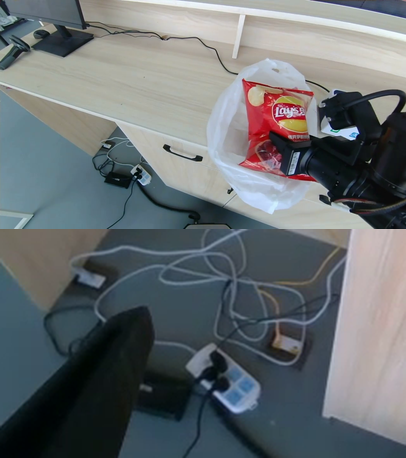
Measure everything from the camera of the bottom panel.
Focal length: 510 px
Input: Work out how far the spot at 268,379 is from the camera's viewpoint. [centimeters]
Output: 110.7 cm
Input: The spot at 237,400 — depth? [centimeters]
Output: 107.4 cm
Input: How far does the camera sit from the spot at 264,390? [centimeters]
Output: 109.8 cm
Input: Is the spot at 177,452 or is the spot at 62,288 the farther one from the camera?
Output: The spot at 62,288
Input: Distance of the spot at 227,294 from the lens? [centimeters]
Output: 119.9 cm
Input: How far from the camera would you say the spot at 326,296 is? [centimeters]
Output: 116.5 cm
